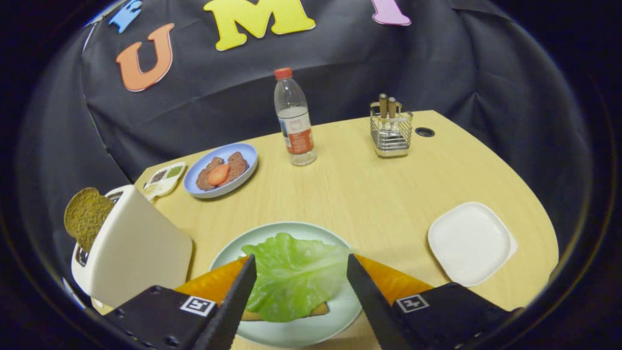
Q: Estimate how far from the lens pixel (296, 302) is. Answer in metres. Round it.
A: 0.16 m
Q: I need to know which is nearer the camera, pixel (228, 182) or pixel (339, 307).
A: pixel (339, 307)
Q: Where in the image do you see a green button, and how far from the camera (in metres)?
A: not visible
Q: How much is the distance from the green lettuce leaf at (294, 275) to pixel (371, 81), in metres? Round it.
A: 0.74 m
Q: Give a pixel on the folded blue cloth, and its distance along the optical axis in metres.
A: not in this picture
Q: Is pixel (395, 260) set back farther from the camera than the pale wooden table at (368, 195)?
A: no
